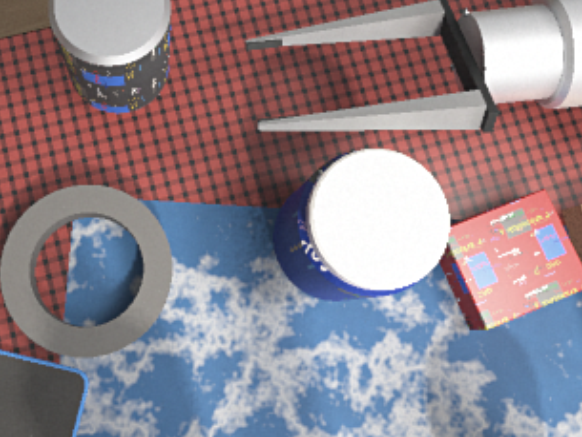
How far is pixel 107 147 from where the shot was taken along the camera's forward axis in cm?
51.3

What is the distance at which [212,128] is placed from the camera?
1.736 ft

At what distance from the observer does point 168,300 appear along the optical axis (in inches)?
19.92

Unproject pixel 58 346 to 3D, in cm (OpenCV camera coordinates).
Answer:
(-15.2, 8.3, 46.6)

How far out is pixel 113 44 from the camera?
413 millimetres

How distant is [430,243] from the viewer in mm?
418

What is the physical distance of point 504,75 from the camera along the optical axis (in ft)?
1.388

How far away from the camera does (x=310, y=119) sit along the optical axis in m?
0.411

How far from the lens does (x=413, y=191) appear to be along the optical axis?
0.421 meters

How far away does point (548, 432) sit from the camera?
0.541 meters
